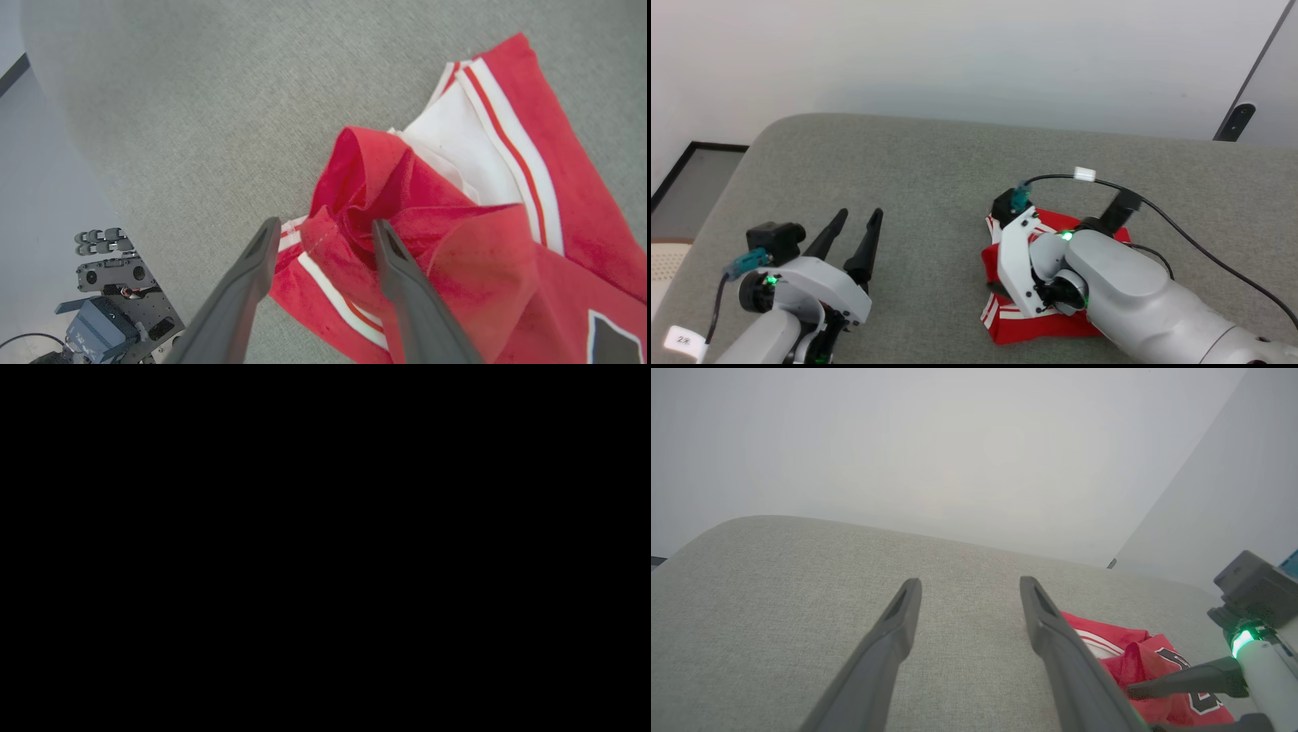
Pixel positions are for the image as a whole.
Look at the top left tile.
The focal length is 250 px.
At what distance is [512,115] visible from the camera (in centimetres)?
14.2

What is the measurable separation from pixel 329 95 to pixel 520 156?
4.80 inches

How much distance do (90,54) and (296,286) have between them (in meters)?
0.28

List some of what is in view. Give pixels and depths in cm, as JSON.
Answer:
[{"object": "white sleeve", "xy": [485, 152], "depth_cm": 14.6}]

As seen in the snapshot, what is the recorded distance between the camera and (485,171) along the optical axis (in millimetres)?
145

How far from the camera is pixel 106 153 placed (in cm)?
21.5

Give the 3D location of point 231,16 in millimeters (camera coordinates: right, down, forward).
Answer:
(-71, -129, 190)

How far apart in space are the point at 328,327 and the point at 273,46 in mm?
193

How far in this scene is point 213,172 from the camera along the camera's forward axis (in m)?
0.19

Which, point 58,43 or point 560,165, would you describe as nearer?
point 560,165

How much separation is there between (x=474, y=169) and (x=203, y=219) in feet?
0.62

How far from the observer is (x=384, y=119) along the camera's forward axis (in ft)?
0.54

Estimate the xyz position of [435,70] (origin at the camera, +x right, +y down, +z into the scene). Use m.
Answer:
(0.075, -0.074, 0.164)

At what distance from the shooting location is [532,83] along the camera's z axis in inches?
5.52

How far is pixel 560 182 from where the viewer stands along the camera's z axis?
0.456ft

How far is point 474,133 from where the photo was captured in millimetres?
147
